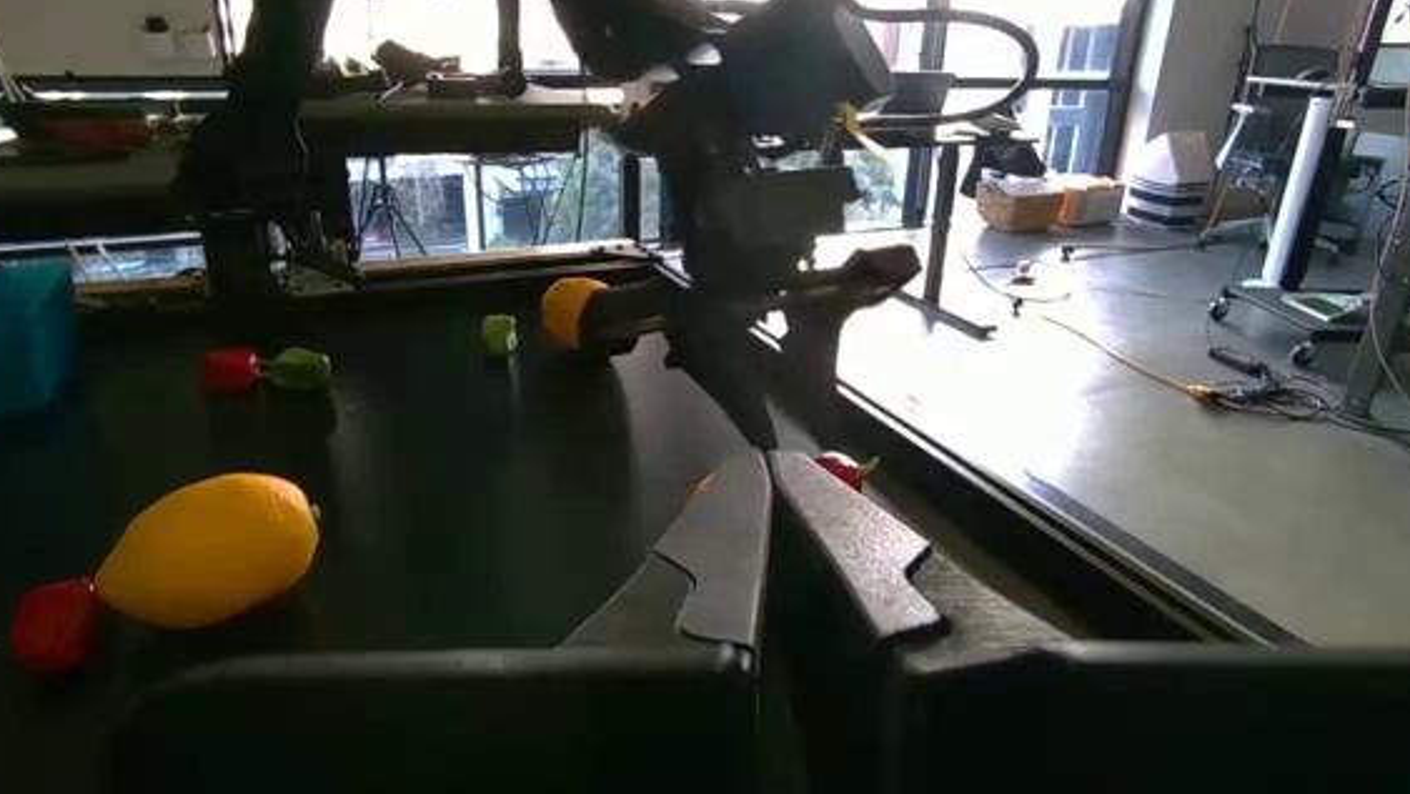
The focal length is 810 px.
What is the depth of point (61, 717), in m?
0.289
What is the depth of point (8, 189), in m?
0.891
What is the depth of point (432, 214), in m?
3.235
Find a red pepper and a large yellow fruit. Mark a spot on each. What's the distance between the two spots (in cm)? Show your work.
Red pepper: pixel (53, 622), depth ≈ 30.6 cm
Large yellow fruit: pixel (216, 547), depth ≈ 31.6 cm
Gap in the image plane ≈ 6.3 cm
Depth gap = 31.6 - 30.6 = 1.0 cm
Straight-line distance = sqrt(gap in the image plane^2 + depth gap^2) = sqrt(6.3^2 + 1.0^2) = 6.4 cm
